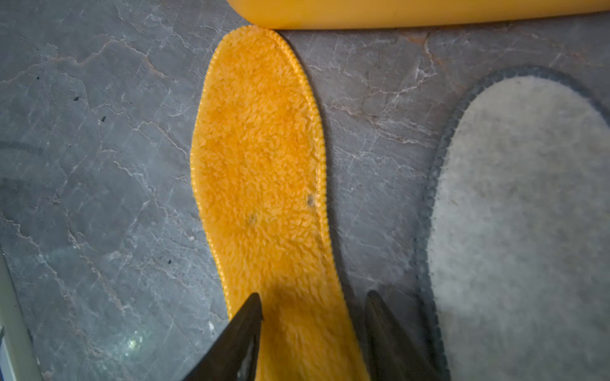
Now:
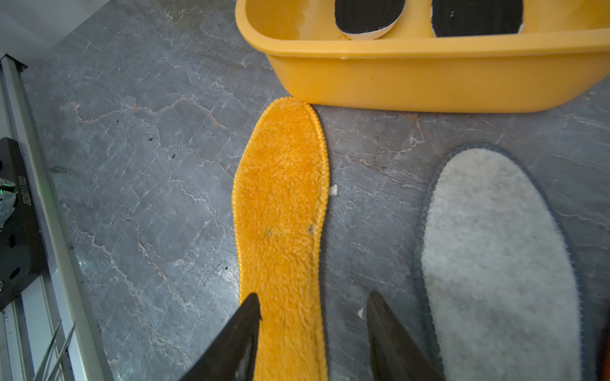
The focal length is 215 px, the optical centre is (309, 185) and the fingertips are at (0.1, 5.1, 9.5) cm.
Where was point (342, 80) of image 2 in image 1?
out of view
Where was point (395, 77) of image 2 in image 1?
out of view
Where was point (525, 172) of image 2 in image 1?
[599, 109]
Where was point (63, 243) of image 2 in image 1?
out of view
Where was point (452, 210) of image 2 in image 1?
[477, 174]
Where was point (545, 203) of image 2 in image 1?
out of view
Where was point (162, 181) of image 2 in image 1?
[92, 153]
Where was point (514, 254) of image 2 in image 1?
[574, 239]
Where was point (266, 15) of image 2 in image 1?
out of view
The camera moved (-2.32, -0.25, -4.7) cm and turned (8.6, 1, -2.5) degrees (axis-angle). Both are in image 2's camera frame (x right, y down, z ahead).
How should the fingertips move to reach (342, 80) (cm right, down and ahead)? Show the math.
Same point in image 1: out of view, so can't triangulate
Estimated depth ≈ 14.5 cm
Right of the camera ≈ 2.3 cm
Down from the camera ≈ -6.6 cm
From the fingertips = (right, down, depth) - fingertips = (2.3, -6.6, 14.5) - (0.1, 5.1, 9.5) = (2.2, -11.7, 5.0) cm
Between the fingers? no
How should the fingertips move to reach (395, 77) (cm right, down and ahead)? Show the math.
Same point in image 1: out of view, so can't triangulate
Estimated depth ≈ 13.2 cm
Right of the camera ≈ 5.3 cm
Down from the camera ≈ -6.1 cm
From the fingertips = (right, down, depth) - fingertips = (5.3, -6.1, 13.2) - (0.1, 5.1, 9.5) = (5.2, -11.2, 3.7) cm
Between the fingers? no
